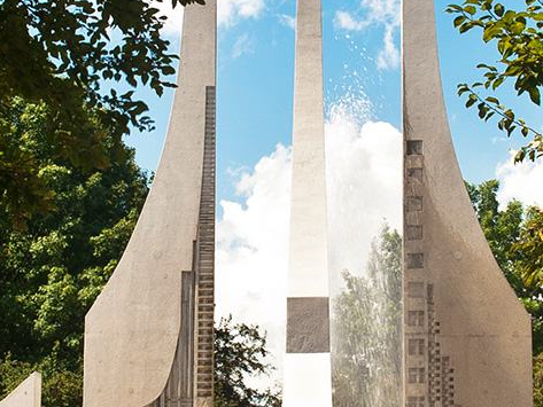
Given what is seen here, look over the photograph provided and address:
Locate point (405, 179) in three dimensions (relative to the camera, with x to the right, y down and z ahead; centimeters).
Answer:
(197, -35, 2265)

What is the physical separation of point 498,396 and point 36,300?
17.5 meters

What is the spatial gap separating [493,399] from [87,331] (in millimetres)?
6121

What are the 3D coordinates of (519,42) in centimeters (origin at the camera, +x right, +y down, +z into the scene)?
(187, -120, 1168)

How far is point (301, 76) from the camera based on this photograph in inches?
915

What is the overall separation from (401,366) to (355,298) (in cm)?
164

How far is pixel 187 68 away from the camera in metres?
24.2

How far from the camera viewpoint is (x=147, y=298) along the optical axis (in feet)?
76.0

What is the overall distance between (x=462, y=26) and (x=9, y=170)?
4.17 meters

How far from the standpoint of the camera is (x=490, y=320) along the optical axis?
22.6 m

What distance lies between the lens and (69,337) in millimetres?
36346

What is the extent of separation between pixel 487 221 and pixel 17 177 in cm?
3332

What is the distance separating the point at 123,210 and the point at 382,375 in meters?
20.0

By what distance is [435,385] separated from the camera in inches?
875

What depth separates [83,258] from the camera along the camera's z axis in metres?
40.0

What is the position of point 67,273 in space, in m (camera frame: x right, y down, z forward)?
(-4.92, 1.71, 38.14)

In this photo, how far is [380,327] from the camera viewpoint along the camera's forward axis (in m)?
23.5

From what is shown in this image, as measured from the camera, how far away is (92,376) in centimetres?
2319
